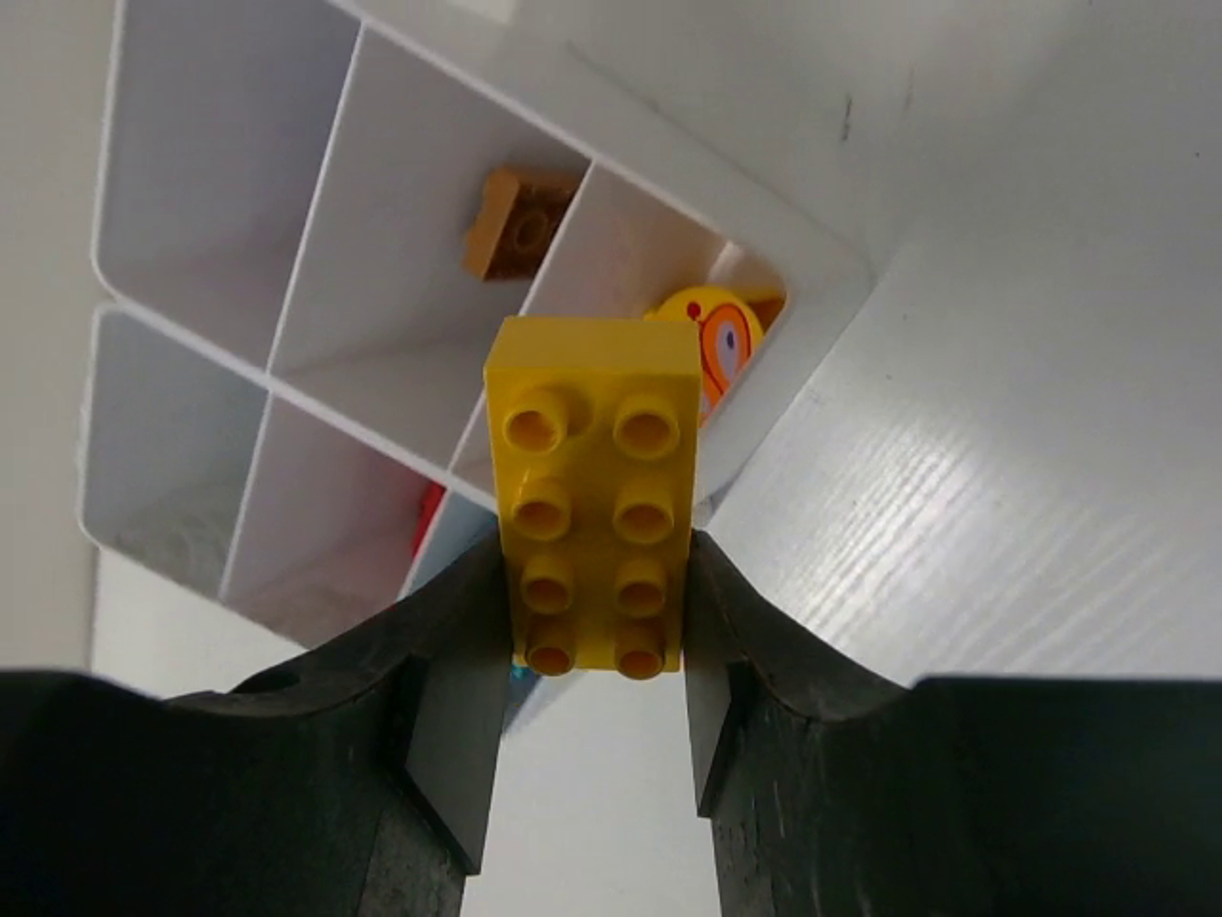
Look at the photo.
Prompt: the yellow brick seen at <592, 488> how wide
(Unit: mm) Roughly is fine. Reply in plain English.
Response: I'd estimate 31 millimetres.

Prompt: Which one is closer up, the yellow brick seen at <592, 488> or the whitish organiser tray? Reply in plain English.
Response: It's the yellow brick.

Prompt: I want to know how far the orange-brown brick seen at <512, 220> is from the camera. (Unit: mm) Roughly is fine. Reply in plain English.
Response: That's 208 millimetres.

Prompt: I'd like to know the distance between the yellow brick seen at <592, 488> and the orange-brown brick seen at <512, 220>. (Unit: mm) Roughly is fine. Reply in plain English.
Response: It comes to 116 millimetres.

